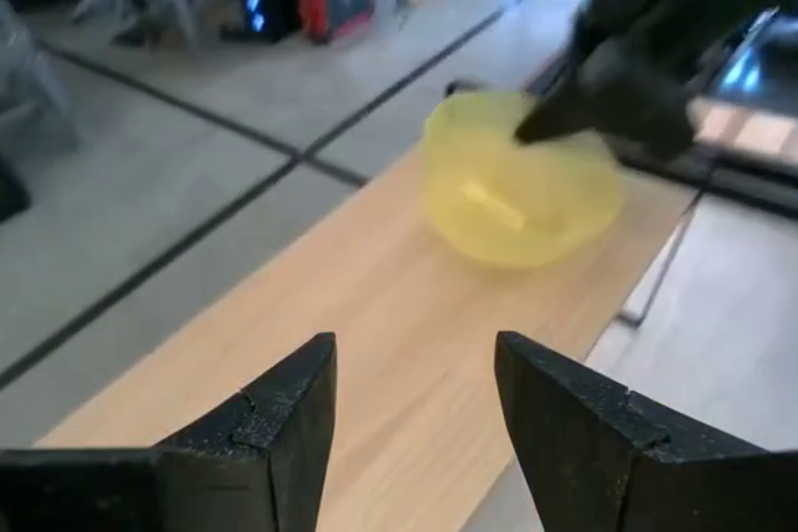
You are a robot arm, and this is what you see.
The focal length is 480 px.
To grasp the yellow bowl at x=520, y=200, the jaws have to slide right.
The along-axis distance from the fingertips to the yellow bowl at x=520, y=200 works out to 208 mm.
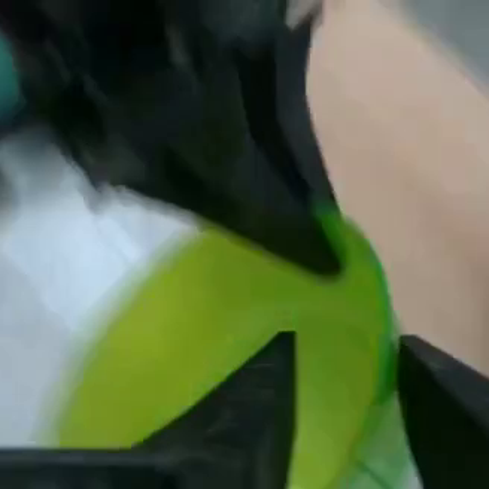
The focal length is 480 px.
To grasp the green bowl at x=224, y=295, the jaws have to slide left.
The along-axis distance from the fingertips to the green bowl at x=224, y=295 works out to 69 mm.
